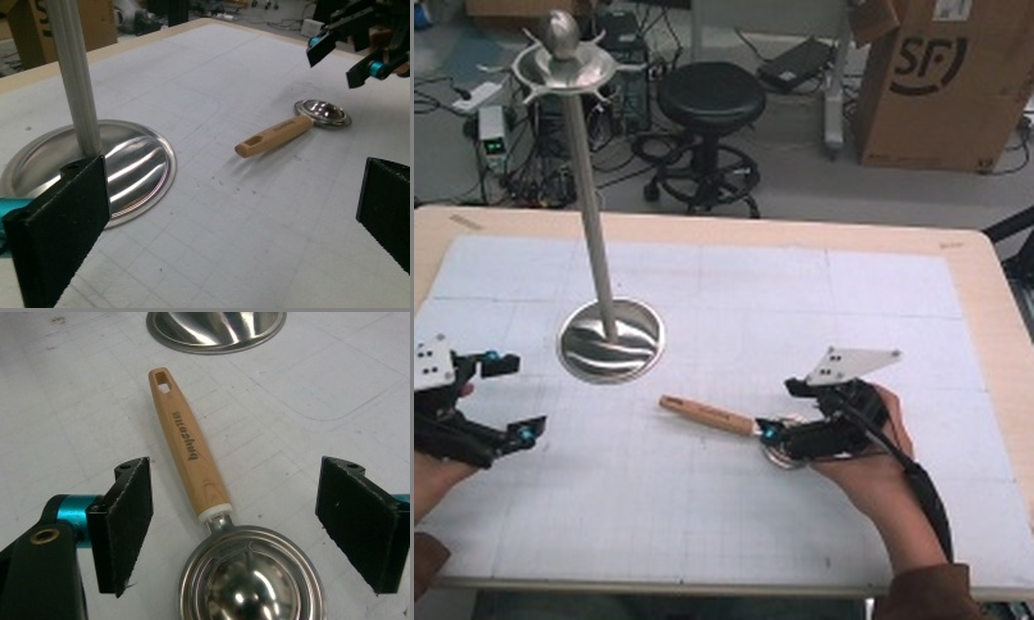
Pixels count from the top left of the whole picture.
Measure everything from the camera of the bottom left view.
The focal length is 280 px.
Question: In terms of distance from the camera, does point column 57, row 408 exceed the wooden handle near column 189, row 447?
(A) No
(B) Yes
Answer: (B)

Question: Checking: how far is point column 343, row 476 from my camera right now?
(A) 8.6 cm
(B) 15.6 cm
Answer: (A)

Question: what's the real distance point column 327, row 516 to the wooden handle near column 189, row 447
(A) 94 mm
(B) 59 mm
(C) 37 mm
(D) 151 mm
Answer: (A)

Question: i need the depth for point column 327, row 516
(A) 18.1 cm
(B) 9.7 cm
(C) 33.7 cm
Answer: (B)

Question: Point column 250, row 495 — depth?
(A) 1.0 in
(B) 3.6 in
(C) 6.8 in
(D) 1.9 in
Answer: (C)

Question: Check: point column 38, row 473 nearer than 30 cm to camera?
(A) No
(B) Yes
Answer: (B)

